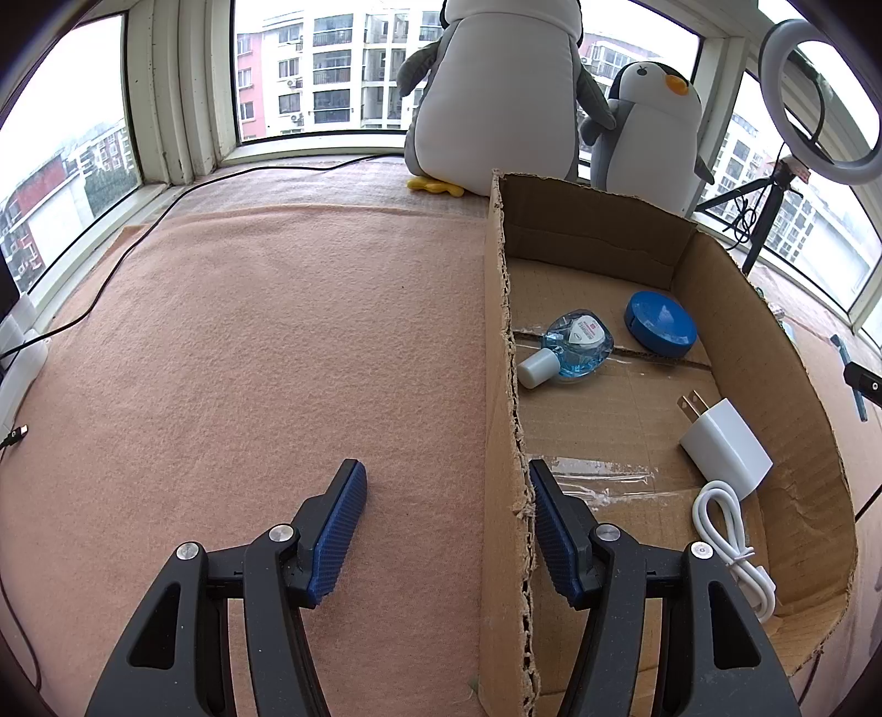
Side to side, the width of the blue liquid bottle is about 28 millimetres.
